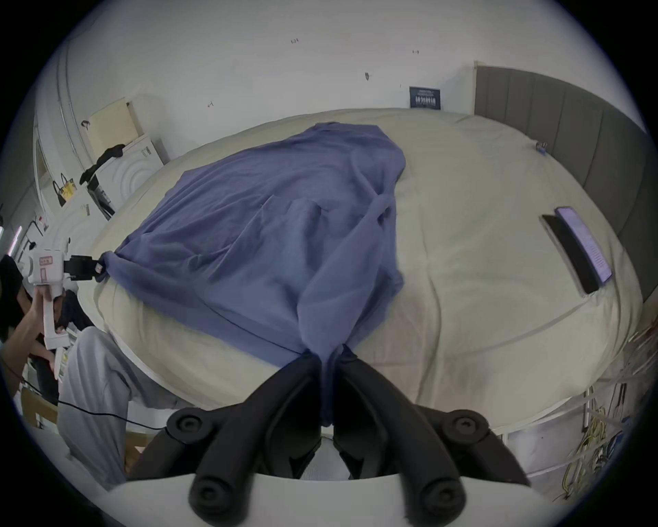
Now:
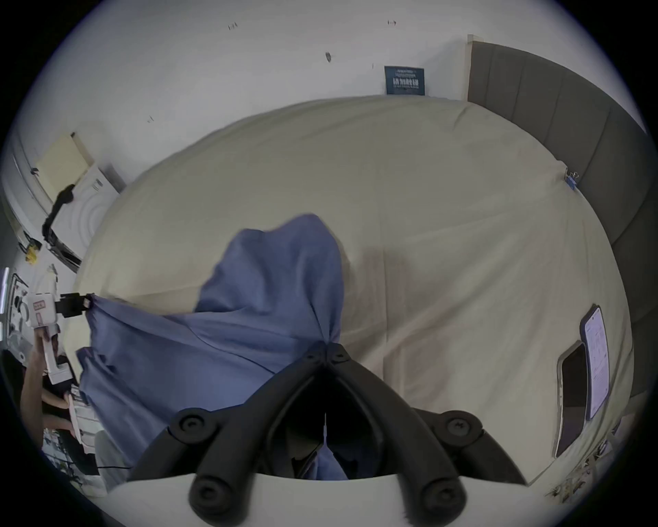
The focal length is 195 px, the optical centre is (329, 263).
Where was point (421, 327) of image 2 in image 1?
[431, 175]
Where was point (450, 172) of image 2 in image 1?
[445, 136]
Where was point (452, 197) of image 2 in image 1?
[445, 143]
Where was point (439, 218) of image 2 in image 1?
[436, 147]
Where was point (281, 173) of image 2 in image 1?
hidden
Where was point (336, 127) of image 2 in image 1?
[373, 118]
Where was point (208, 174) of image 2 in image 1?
[277, 136]
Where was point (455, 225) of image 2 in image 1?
[447, 150]
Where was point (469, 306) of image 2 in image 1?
[458, 173]
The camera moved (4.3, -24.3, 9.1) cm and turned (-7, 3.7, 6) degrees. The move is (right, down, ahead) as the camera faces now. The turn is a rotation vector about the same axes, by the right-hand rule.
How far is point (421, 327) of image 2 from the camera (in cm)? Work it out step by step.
Same point in image 1: (431, 175)
Lens distortion: too large to triangulate
Estimated depth ≈ 15.7 cm
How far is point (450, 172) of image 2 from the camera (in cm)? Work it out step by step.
Same point in image 1: (445, 136)
Lens distortion: too large to triangulate
Estimated depth ≈ 23.8 cm
